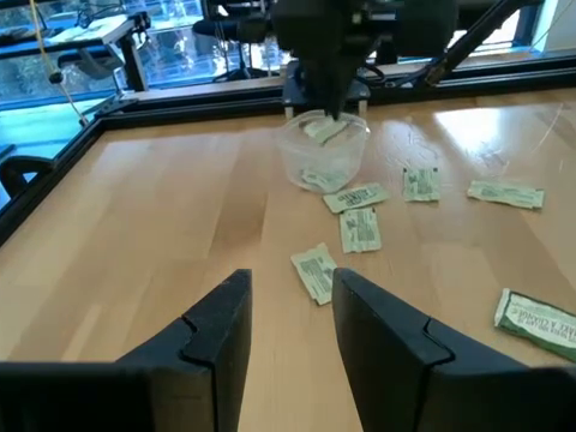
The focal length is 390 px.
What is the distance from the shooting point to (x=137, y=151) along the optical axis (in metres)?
0.565

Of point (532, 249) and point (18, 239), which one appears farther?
point (18, 239)

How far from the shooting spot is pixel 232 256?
361mm

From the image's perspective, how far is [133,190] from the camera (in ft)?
1.569

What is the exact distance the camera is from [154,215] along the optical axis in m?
0.429

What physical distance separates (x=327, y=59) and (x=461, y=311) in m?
0.233

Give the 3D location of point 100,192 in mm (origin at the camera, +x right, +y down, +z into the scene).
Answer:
(-243, -30, 481)

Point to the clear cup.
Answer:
(323, 149)

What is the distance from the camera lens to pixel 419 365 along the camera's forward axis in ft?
0.209

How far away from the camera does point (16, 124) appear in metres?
3.337

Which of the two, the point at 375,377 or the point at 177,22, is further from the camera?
the point at 177,22

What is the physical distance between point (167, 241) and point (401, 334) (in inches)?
13.76

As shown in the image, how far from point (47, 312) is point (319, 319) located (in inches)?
9.35

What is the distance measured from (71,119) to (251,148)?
3.386m

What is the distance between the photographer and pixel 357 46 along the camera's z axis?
325mm

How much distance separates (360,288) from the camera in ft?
0.303

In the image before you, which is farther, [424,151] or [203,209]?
[424,151]

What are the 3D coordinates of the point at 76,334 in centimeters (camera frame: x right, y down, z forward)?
(-17.4, 9.7, 30.2)
